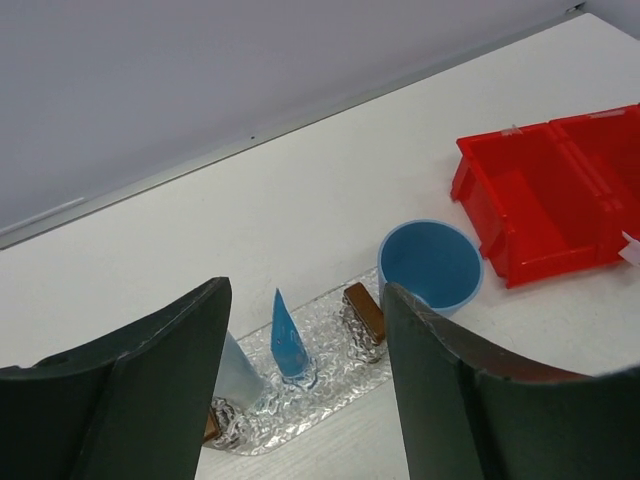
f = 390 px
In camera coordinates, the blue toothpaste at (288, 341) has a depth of 0.298 m.
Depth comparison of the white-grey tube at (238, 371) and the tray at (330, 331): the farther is the tray.
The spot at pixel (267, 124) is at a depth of 0.622 m.
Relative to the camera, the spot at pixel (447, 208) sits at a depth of 0.515 m.
